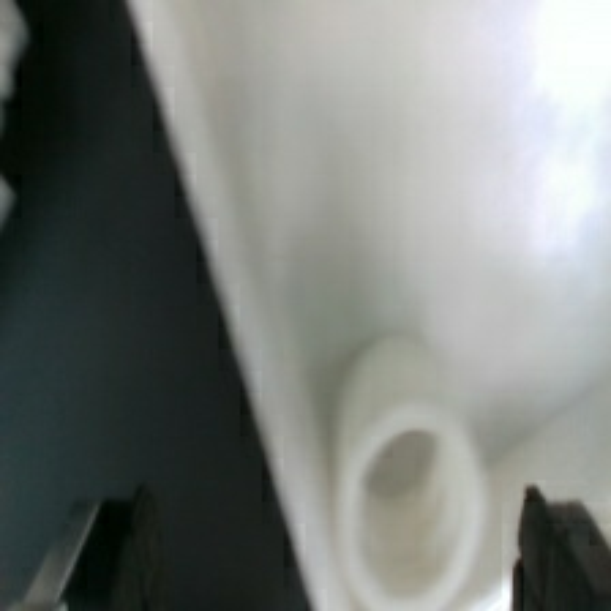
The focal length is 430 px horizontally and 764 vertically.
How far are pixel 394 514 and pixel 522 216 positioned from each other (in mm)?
60

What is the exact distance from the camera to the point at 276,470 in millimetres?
134

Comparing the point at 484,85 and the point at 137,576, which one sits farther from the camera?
the point at 484,85

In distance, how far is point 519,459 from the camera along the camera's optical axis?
13.3cm

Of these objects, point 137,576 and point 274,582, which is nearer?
point 137,576

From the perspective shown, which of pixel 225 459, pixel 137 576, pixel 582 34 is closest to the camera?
pixel 137 576

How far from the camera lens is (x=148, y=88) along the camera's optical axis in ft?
0.373

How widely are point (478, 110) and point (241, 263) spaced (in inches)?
2.70

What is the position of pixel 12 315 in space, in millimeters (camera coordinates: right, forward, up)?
(-86, 125, -2)

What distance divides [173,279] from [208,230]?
0.044ft

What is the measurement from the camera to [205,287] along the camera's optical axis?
124 mm

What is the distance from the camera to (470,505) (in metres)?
0.121

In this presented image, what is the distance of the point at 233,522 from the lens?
0.137 metres

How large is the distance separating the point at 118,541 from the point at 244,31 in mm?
74

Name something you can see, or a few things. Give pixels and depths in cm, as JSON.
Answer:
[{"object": "round raised socket", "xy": [415, 486], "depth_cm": 12.7}, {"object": "panel", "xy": [410, 192], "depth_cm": 11.9}]

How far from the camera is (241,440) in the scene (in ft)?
0.434

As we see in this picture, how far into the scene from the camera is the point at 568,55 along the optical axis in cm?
11.3

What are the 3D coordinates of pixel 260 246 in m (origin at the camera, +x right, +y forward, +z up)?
(-0.014, 0.121, 0.009)
